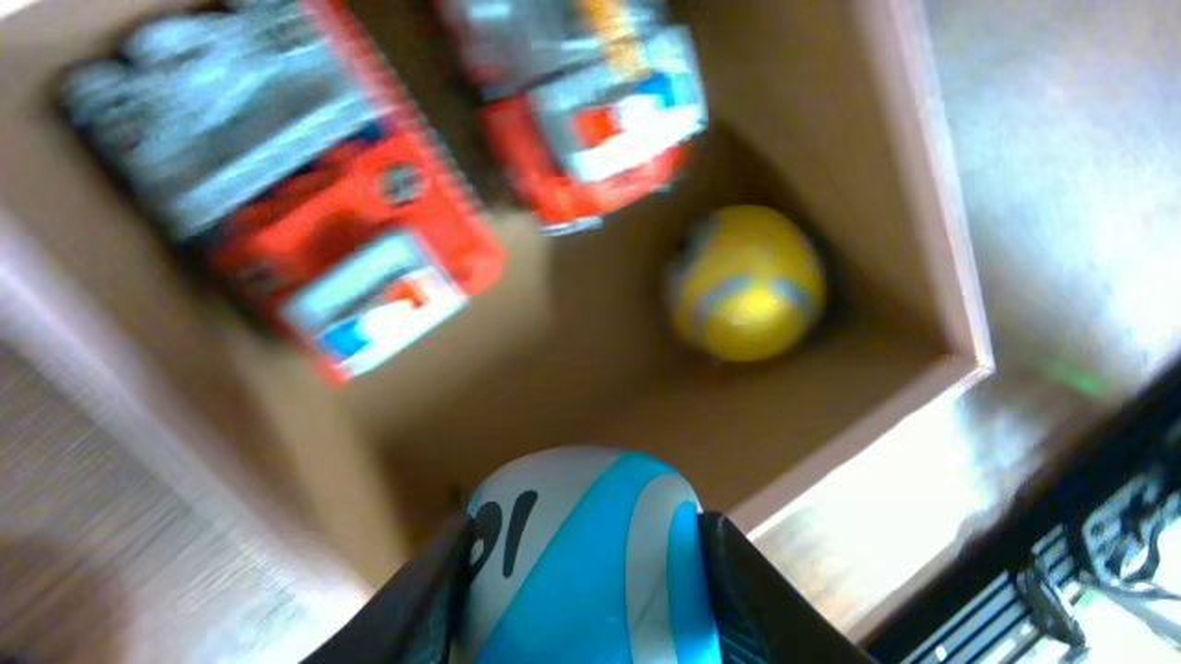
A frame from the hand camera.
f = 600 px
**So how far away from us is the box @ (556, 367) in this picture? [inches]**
9.6 in

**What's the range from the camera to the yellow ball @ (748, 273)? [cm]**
19.8 cm

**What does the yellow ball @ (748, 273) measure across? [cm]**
4.9 cm

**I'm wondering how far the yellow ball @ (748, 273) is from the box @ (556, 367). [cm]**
8.7 cm

